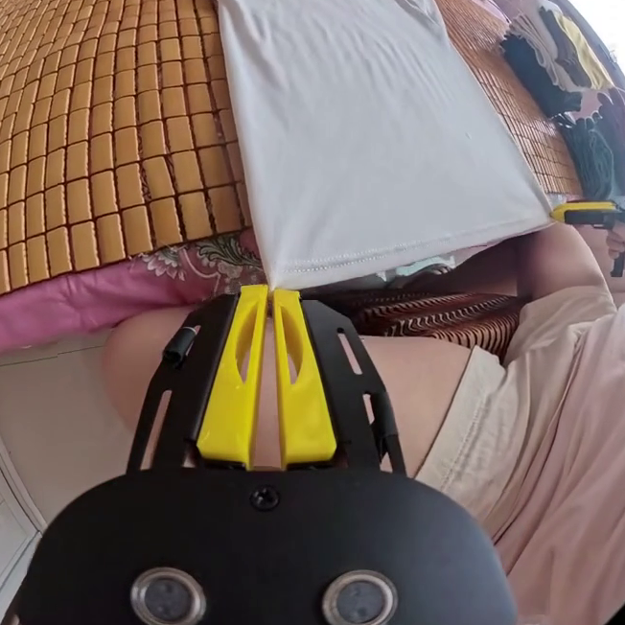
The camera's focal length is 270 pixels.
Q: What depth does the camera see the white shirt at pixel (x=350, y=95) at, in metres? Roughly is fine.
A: 0.25m.
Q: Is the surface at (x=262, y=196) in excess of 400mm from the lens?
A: No.
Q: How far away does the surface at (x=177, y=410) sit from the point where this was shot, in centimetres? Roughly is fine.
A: 7cm.
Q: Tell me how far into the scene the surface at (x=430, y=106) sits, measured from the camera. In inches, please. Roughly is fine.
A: 12in.
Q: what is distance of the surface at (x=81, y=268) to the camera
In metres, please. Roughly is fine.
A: 0.17m.
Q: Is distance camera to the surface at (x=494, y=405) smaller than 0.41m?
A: Yes.
